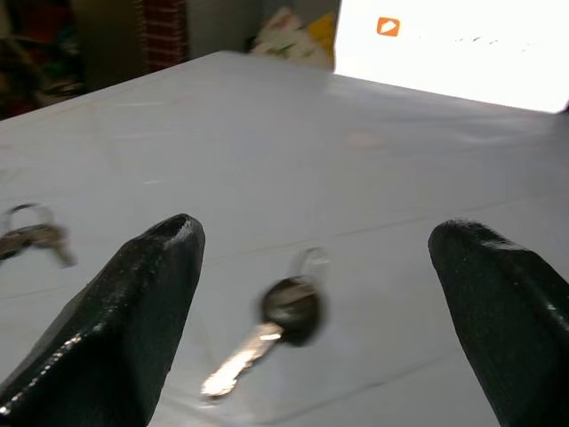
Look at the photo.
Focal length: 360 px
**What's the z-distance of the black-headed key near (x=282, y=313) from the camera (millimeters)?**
Around 199 millimeters

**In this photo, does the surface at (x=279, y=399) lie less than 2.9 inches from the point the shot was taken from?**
Nope

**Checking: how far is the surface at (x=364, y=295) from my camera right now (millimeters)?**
Around 219 millimeters

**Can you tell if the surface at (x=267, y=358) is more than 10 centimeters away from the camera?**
Yep

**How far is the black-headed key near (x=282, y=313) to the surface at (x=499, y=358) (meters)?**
Around 0.137 meters

